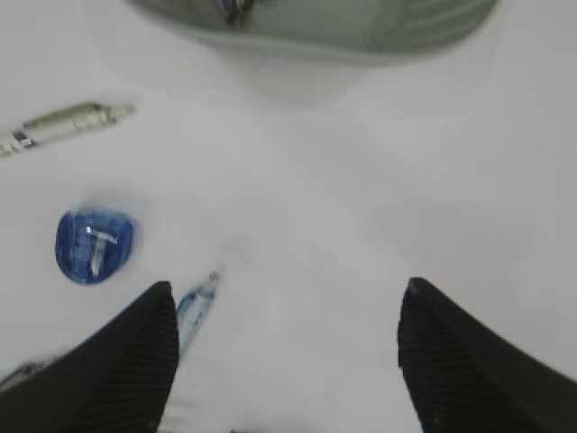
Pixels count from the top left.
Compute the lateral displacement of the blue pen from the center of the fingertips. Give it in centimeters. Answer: Left: 5.1 cm
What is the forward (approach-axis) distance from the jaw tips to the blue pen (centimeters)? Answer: 11.1 cm
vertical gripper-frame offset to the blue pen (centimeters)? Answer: Down: 8.8 cm
